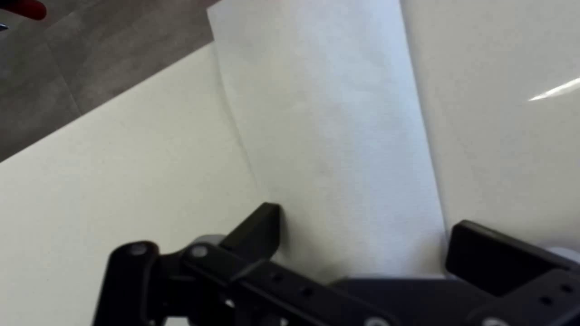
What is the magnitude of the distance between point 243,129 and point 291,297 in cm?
8.1

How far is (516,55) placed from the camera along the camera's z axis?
12.4 centimetres

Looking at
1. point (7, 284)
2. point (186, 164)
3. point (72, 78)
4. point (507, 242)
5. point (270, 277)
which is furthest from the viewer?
point (72, 78)

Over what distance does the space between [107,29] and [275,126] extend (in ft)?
3.727

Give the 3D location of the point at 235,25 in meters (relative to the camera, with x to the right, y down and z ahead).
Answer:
(-0.024, -0.058, 0.139)

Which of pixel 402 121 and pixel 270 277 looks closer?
pixel 270 277

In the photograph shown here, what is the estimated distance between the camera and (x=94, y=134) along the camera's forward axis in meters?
0.159

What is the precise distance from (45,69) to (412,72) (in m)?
1.312

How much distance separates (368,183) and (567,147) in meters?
0.073

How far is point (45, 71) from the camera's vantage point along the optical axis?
108.8 centimetres

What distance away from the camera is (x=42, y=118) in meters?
1.103

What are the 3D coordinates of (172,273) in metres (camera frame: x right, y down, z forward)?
(-0.035, 0.032, 0.098)

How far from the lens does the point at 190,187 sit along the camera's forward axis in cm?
15.2

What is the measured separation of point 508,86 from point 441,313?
0.090 meters

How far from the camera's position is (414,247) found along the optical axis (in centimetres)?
13.5

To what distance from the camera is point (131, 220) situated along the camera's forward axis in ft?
0.520

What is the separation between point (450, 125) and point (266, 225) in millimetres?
82

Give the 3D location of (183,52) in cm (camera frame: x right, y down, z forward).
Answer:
(-32.6, -33.8, 99.9)

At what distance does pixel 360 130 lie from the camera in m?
0.134

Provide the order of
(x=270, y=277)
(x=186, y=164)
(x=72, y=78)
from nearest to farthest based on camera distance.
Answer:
(x=270, y=277) → (x=186, y=164) → (x=72, y=78)

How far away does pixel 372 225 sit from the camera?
137mm

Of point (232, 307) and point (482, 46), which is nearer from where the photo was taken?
point (232, 307)

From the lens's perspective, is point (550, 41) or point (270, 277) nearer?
point (270, 277)
